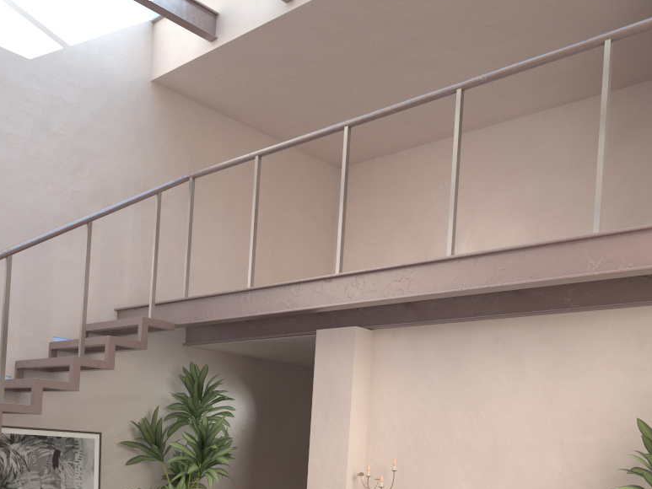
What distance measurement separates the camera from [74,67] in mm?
6930

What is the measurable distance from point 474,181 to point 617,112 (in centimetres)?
143

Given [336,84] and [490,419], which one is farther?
[336,84]

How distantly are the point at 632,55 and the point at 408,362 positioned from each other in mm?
2962

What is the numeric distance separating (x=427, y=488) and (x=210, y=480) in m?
1.94

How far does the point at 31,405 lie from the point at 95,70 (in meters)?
3.06

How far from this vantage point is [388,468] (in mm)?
5154

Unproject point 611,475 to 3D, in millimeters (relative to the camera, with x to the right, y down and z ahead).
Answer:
(1593, 1243, 4012)

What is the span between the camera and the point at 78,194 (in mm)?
6731

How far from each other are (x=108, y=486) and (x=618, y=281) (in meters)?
4.47

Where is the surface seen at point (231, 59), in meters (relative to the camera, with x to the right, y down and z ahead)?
(-0.75, -1.43, 6.92)

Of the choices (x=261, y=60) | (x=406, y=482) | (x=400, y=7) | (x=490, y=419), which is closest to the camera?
(x=490, y=419)

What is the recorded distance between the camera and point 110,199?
692 cm

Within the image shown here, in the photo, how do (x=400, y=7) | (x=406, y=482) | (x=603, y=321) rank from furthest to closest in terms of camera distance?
(x=400, y=7), (x=406, y=482), (x=603, y=321)

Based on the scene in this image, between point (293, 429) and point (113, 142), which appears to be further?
point (293, 429)

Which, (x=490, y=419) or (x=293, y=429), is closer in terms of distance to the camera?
(x=490, y=419)

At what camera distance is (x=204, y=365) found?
7290 mm

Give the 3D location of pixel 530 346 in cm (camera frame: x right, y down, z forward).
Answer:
(125, 60, 461)

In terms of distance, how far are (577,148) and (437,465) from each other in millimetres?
3314

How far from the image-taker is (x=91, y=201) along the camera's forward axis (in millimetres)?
6801

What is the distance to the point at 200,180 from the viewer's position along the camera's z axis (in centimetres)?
762

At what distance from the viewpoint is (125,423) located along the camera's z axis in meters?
6.61

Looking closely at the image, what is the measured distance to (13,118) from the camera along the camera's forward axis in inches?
255
